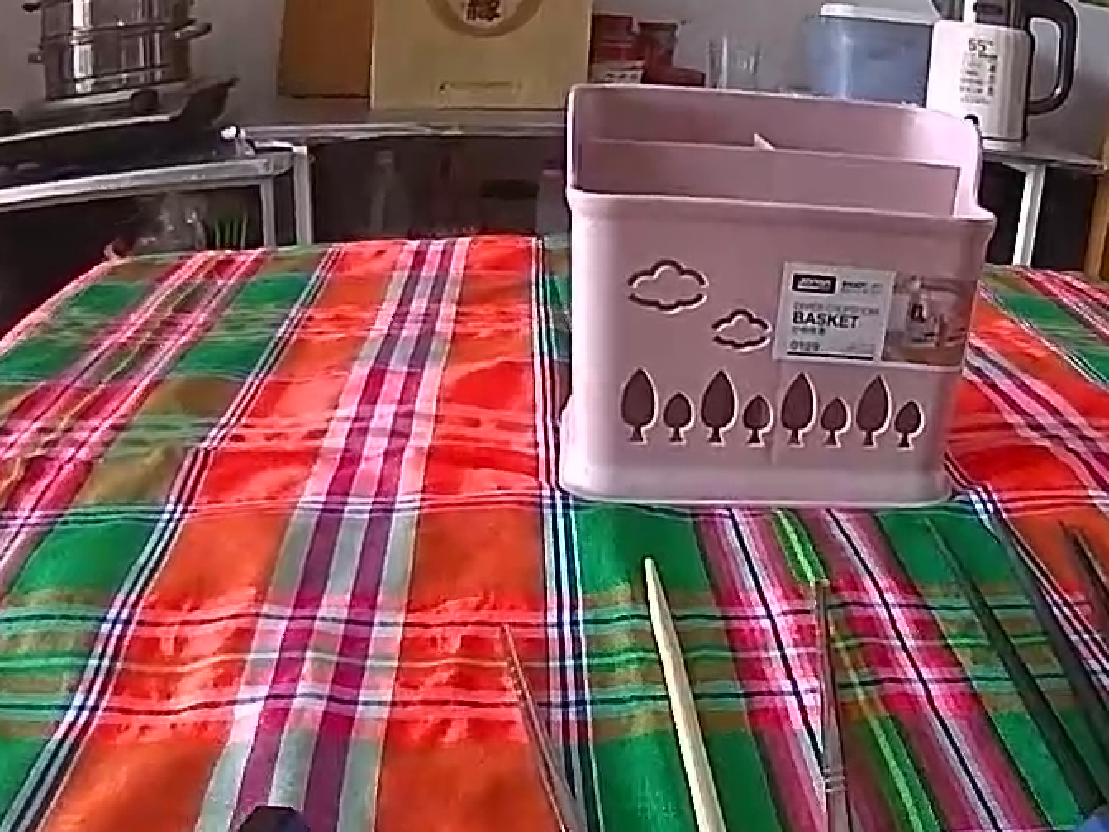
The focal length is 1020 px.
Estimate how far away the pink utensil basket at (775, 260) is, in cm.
34.9
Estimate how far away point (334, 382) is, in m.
0.431
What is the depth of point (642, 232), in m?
0.317
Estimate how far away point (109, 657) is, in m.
0.255
